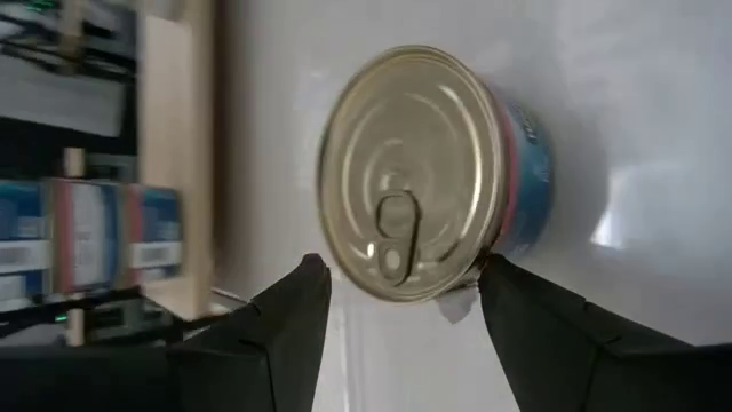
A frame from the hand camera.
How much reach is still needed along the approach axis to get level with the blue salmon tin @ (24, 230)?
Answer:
12.5 cm forward.
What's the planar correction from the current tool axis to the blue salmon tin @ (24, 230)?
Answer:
Move 23.8 cm left and 4.0 cm down.
